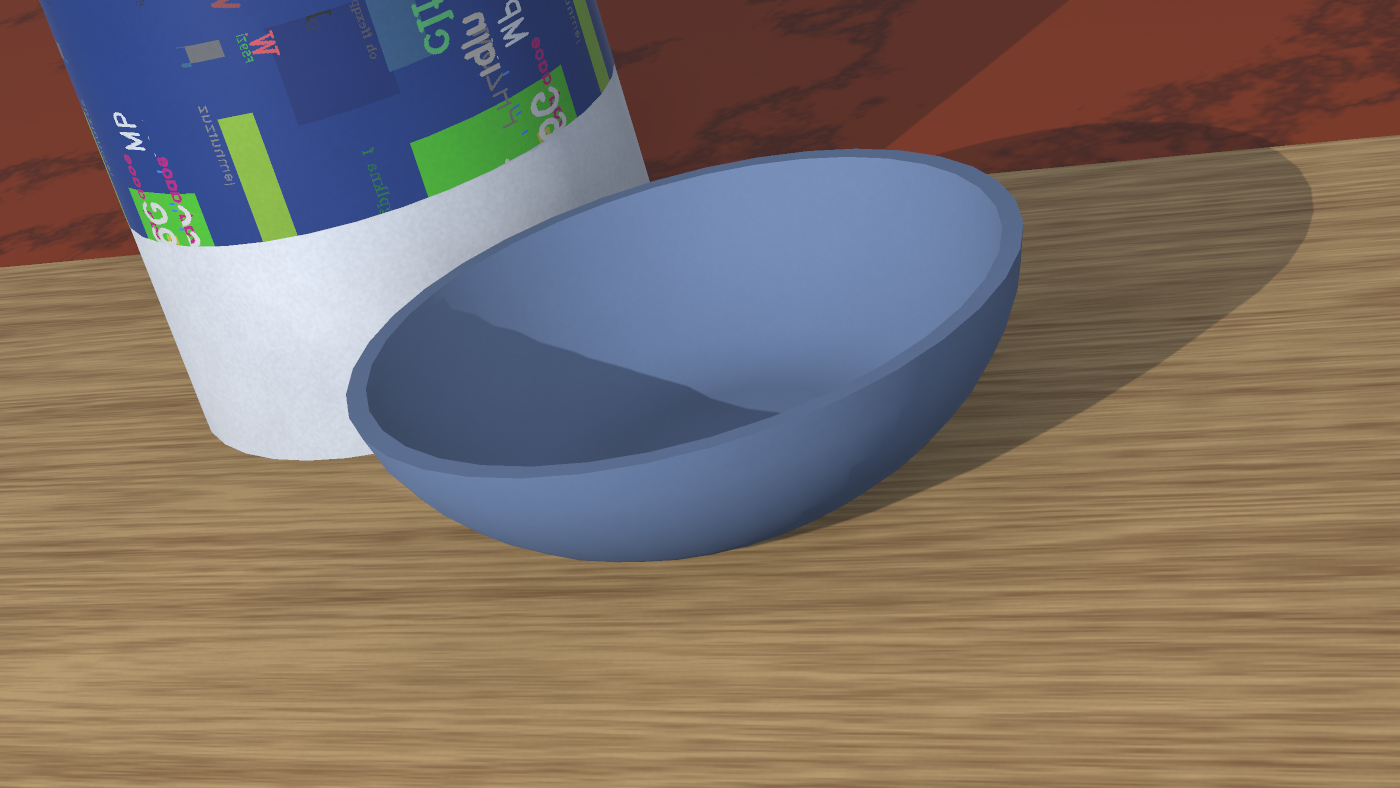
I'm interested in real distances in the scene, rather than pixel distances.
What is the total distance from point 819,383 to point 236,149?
0.321 ft

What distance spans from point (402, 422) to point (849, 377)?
0.068 meters

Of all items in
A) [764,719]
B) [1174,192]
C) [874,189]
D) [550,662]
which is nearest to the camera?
[764,719]

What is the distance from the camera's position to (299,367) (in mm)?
418

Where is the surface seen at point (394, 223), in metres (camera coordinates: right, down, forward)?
(-0.048, -0.027, 0.405)

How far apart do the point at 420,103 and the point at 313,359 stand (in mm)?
47

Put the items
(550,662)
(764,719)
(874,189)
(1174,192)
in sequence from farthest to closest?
(1174,192) → (874,189) → (550,662) → (764,719)

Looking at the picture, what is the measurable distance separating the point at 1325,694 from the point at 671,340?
14.5 centimetres

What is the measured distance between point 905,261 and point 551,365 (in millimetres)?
58

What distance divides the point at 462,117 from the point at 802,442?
0.104 meters

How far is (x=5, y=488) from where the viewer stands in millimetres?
452

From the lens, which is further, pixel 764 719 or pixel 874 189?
pixel 874 189

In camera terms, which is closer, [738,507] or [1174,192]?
[738,507]

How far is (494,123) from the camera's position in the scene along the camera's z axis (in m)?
0.407

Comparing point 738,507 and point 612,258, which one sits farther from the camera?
point 612,258

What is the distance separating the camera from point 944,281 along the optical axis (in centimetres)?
38.6

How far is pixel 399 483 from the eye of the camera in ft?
1.346

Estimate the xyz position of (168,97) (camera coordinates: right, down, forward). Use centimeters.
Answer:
(-8.3, -4.6, 40.0)

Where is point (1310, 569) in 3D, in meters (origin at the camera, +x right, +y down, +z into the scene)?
(0.075, 0.022, 0.317)

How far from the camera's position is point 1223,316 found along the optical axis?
384mm

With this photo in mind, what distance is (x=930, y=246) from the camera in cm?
39.1

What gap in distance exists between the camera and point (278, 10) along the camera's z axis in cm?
38.9

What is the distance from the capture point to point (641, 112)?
0.545 meters
